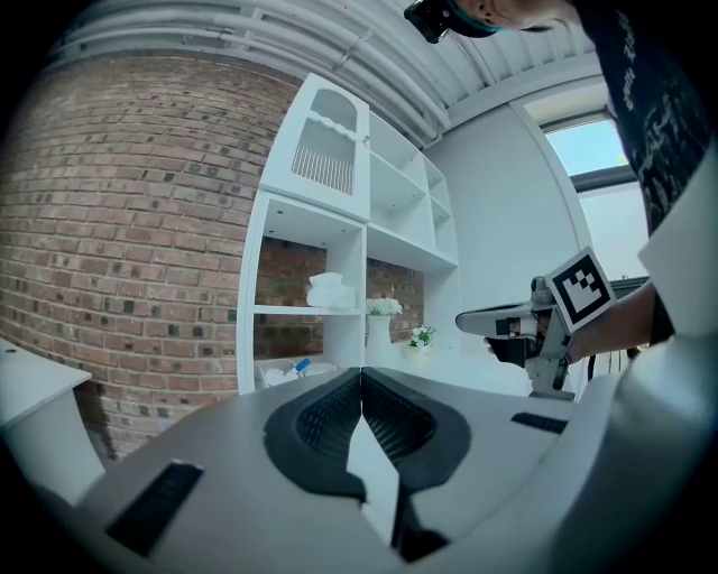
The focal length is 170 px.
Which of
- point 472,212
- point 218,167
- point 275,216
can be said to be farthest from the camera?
point 472,212

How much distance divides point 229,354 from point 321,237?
1.678 feet

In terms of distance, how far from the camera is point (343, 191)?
432 millimetres

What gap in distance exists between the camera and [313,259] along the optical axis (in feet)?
2.299

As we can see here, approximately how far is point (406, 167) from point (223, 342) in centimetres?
121.5

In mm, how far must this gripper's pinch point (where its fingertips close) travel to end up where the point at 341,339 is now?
410

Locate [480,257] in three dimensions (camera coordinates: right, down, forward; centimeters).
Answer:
(83.8, -20.0, 101.3)

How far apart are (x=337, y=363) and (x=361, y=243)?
0.375 m

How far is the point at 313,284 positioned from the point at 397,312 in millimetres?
271

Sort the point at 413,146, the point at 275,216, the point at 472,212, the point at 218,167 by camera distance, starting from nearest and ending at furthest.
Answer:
the point at 275,216
the point at 218,167
the point at 413,146
the point at 472,212

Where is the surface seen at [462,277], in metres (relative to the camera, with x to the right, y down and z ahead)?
(0.741, -0.063, 1.100)

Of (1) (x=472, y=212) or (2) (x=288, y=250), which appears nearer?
(2) (x=288, y=250)

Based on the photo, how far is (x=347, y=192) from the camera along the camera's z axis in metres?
0.438

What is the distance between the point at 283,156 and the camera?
32.6cm

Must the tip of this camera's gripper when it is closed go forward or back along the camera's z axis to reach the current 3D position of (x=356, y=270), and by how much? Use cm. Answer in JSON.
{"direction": "forward", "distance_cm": 36.4}

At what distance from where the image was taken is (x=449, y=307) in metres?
0.917

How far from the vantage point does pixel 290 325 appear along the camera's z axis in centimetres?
61.5

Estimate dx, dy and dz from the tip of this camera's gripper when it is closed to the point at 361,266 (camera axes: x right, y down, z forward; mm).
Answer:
(0, -108, 348)

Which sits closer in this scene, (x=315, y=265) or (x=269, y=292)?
(x=269, y=292)

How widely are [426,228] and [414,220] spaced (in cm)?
8.9

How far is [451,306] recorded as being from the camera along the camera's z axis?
909mm

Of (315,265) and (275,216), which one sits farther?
(315,265)

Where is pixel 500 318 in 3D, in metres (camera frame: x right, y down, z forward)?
(0.160, 0.037, 0.156)

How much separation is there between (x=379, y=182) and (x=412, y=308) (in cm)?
80.1

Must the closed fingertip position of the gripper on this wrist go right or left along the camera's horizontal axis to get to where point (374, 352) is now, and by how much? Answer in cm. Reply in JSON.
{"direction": "right", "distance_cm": 4.1}

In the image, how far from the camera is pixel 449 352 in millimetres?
881

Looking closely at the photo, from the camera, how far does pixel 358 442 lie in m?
0.252
